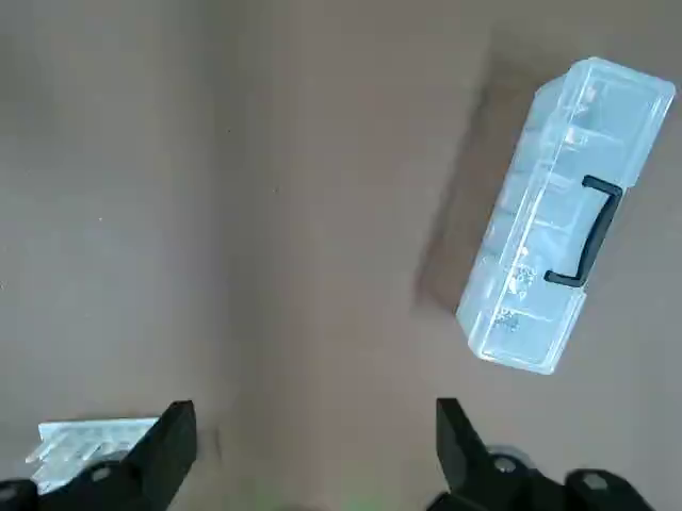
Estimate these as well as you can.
Point <324, 474>: how much farther than point <248, 161>? Tell me briefly.
Answer: 112 mm behind.
Depth estimate for point <392, 216>, please. Answer in a sentence.
Answer: Its depth is about 587 mm.
Is point <435, 92> or is point <99, 340> the farther one from the camera? Answer in a sentence.
Answer: The farther one is point <99, 340>.
Depth of point <504, 230> from the viewer? Tell me briefly.
Answer: 519 mm from the camera.
What is the Euclidean distance between point <392, 216> and point <504, 230>? Answer in a sentence.
Answer: It's about 151 mm.
is the camera less than 260 mm away from point <547, 221>
(Y/N)
Answer: N
what's the real distance point <99, 340> to point <248, 161>
Answer in a sentence.
Answer: My estimate is 363 mm.
